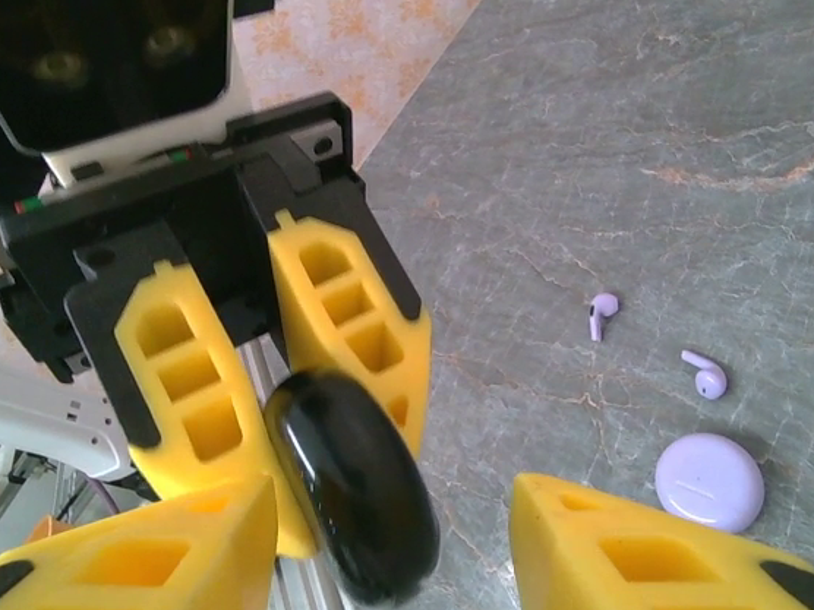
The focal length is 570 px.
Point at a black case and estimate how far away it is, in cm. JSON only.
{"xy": [353, 487], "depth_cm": 9.6}
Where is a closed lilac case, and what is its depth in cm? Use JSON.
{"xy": [709, 479], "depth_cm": 28.0}
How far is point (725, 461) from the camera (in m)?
0.279
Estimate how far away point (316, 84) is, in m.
0.730
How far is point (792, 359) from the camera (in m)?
0.293
